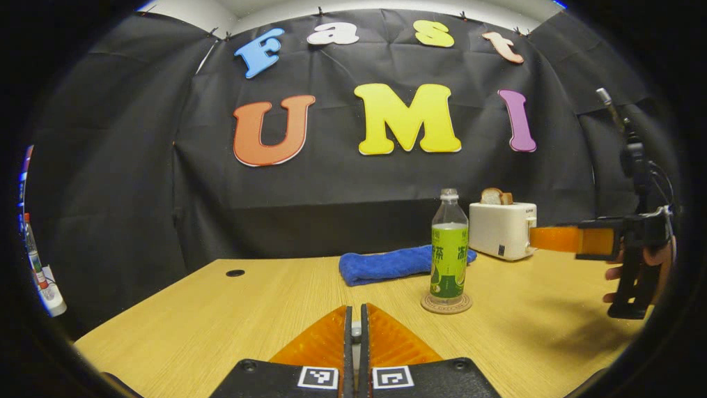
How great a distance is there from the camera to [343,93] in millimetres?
701

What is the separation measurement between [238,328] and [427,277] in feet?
1.28

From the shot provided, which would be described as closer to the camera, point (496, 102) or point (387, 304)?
point (387, 304)

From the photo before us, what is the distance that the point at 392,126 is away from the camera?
676mm

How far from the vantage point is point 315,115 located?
2.307 feet

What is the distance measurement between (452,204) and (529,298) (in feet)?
0.79

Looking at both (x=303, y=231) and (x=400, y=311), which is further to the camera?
(x=303, y=231)

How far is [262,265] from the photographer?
594 mm

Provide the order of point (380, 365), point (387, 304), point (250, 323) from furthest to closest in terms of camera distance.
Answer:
point (387, 304) → point (250, 323) → point (380, 365)

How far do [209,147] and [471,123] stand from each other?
3.077ft

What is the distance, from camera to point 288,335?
0.24 m

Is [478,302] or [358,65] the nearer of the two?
[478,302]

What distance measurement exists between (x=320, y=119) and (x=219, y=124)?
405mm

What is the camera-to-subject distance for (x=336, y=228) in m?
0.67

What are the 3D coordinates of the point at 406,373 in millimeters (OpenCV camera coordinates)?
(20, 73, 57)

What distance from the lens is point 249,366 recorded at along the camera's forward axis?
5.7 cm

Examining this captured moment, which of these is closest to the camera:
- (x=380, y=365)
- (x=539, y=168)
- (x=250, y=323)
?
(x=380, y=365)

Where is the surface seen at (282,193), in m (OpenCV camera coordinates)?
(-0.224, -0.022, 0.678)

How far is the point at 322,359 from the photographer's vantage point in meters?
0.08

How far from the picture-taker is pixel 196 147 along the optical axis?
0.67m

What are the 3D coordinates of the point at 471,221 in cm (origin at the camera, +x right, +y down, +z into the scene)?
(35.1, 6.9, 59.1)

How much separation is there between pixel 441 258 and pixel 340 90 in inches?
27.32

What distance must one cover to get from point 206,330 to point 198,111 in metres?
0.88
